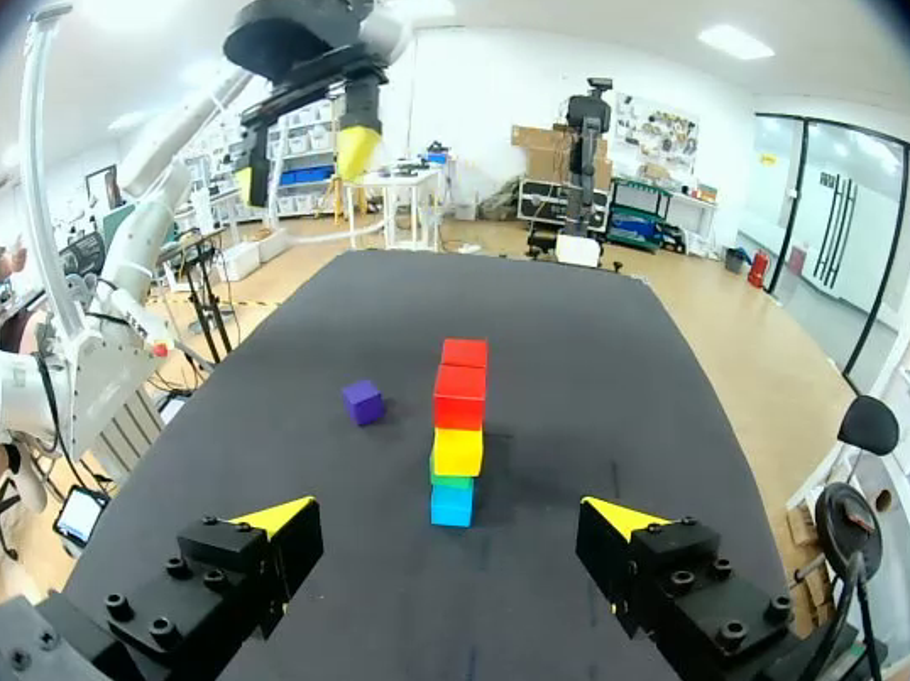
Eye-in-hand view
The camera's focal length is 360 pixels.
Input: Would the lens need a shorter focus distance for the purple cube at column 362, row 399 than for the centred yellow cube at column 457, row 448?
Output: no
Input: A robot must reject the incorrect claim about distance to the camera. Which does it reject: the purple cube at column 362, row 399 is nearer or the centred yellow cube at column 457, row 448 is nearer?
Output: the purple cube is nearer
